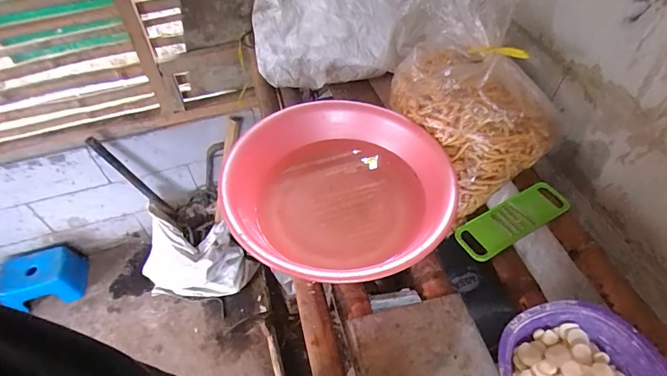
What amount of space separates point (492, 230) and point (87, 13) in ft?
4.576

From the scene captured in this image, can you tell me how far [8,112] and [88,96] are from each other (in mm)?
247

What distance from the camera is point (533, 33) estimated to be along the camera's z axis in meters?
0.890

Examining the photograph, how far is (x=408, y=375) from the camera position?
0.582 meters

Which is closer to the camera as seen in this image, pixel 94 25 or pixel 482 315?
pixel 482 315

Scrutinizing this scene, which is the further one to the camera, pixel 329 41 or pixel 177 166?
pixel 177 166

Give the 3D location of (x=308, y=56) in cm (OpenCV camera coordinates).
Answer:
(-6.4, -33.6, 99.3)

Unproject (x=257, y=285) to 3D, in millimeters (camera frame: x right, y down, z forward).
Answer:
(-313, 401, 1601)

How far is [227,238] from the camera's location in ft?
5.170

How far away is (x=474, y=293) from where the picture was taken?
3.935ft

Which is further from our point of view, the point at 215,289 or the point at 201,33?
the point at 215,289

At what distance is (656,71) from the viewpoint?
0.672 metres

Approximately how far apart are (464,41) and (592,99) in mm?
284

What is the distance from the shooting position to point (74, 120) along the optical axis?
4.527ft

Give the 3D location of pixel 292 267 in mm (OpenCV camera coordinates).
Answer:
(-61, 118, 578)

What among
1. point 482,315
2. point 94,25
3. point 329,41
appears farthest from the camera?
point 94,25

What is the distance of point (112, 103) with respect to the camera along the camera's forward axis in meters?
1.406

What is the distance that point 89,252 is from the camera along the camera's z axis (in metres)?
1.703

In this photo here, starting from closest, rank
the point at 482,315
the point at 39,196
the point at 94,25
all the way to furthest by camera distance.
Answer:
the point at 482,315
the point at 94,25
the point at 39,196

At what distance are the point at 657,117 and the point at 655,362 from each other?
41.1cm

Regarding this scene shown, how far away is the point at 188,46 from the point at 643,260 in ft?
4.497

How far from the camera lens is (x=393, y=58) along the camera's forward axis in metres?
0.992

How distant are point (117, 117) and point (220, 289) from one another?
768mm
